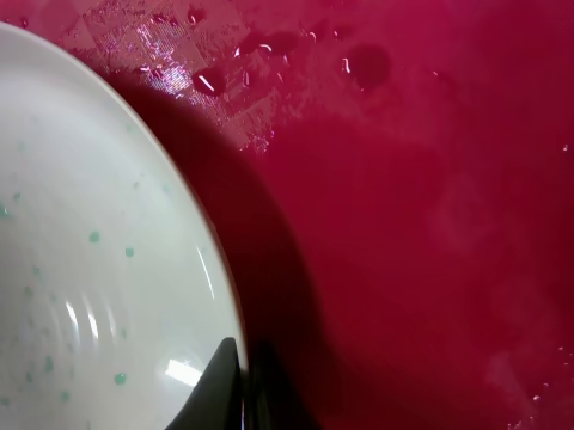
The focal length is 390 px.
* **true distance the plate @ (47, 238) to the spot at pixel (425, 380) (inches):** 4.2
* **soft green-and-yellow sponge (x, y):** Soft green-and-yellow sponge not found
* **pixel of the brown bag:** No brown bag in view
